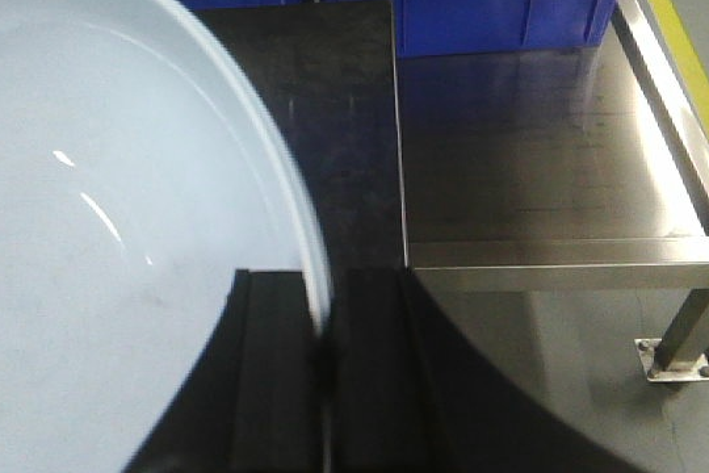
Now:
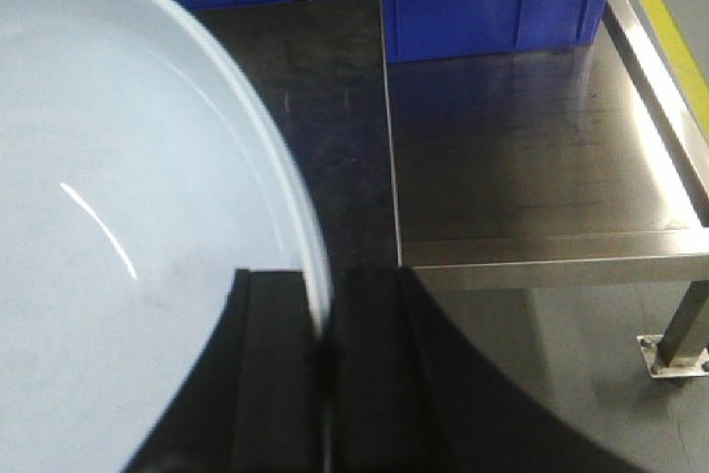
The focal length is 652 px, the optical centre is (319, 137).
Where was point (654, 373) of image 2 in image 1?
[651, 377]
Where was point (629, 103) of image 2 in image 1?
[635, 106]
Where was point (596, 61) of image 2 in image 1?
[603, 62]
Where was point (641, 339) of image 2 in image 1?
[639, 343]
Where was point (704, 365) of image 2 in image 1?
[701, 370]
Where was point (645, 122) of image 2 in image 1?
[651, 127]
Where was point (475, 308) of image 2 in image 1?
[473, 305]
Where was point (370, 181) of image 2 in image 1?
[378, 195]
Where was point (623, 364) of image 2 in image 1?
[620, 367]
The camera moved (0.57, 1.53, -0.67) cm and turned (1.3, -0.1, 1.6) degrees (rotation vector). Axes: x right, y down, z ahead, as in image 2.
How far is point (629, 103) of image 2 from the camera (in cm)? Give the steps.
In image 1: (635, 106)
Lens distortion: small
Corrected for the turn = (635, 106) rotated by (-1.3, 0.1, -1.6) degrees = (635, 112)
Shift in y = 112 - 103 = 9 px, too small to triangulate
Depth by eye: about 99.1 cm
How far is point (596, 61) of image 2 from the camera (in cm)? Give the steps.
In image 1: (603, 62)
Lens distortion: small
Corrected for the turn = (603, 62) rotated by (-1.3, 0.1, -1.6) degrees = (602, 69)
Shift in y = 69 - 61 = 8 px, too small to triangulate
Depth by eye: about 107.0 cm
